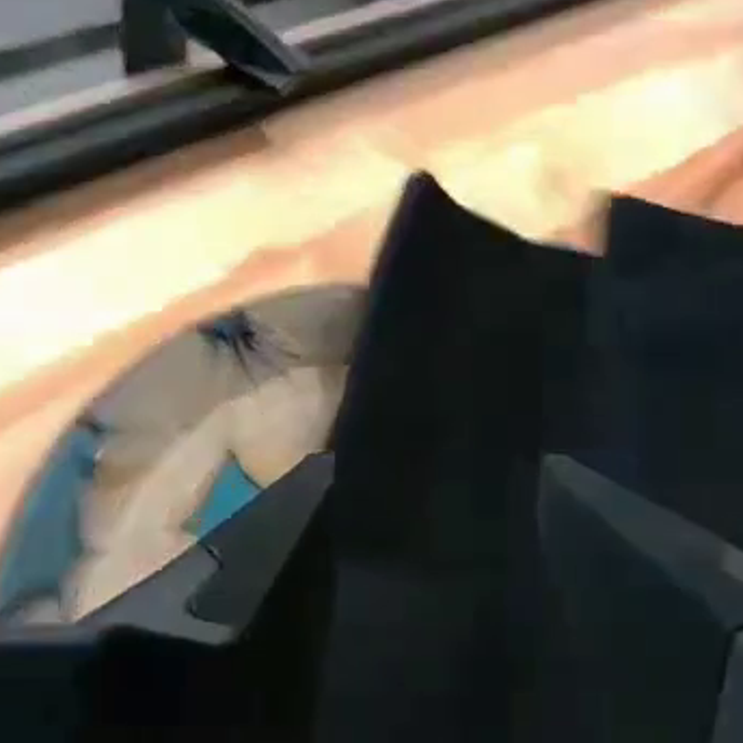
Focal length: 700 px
Right now, the dark cloth at 538,350 is 6.3 inches from the gripper tips.
